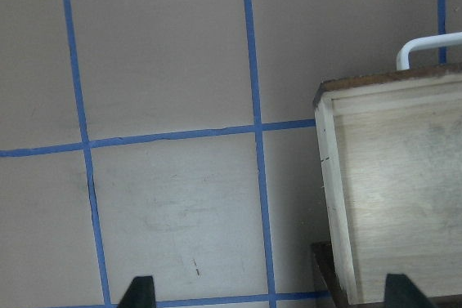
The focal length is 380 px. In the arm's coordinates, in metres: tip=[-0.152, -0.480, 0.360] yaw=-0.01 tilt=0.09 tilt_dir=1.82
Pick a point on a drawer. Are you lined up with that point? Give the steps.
Drawer: pixel (415, 179)
Going straight down, the gripper lands at: (263, 183)
Gap right in the picture: about 0.154 m
Gap up in the picture: about 0.016 m
Picture right, in the arm's axes = (cos(yaw), sin(yaw)) = (cos(-0.01), sin(-0.01)) = (1.000, -0.010)
Picture up, in the arm's axes = (-sin(yaw), cos(yaw)) = (0.010, 1.000)
Move = gap right * picture right + gap up * picture up = 0.154 * (1.000, -0.010) + 0.016 * (0.010, 1.000) = (0.154, 0.014) m
New position = tip + move = (-0.152, -0.480) + (0.154, 0.014) = (0.002, -0.466) m
Length of the move = sqrt(0.154^2 + 0.014^2) = 0.155 m
Lined up (within 0.02 m)? 0.155 >= 0.02, so no
